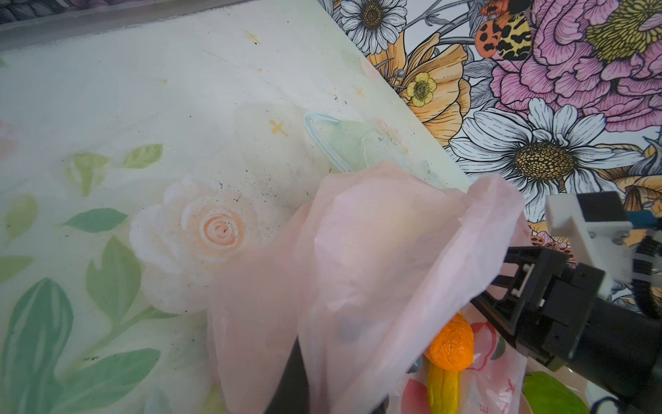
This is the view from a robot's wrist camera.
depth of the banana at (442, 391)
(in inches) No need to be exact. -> About 8 inches.
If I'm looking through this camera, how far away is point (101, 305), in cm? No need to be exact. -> Around 14 centimetres.
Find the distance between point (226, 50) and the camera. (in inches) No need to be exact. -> 11 inches, roughly.
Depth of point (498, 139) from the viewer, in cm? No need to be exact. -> That's 49 centimetres.
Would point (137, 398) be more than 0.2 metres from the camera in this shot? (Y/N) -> N.
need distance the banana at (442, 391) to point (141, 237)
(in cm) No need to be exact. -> 28 centimetres
